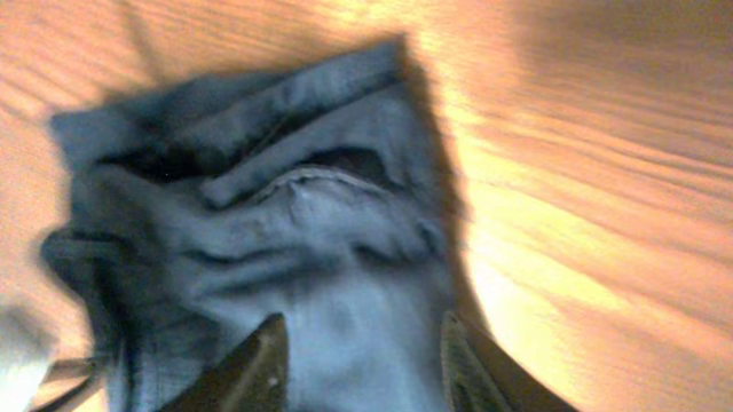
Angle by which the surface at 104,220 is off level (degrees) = 5°
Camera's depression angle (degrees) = 72°
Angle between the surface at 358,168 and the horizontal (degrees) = 33°
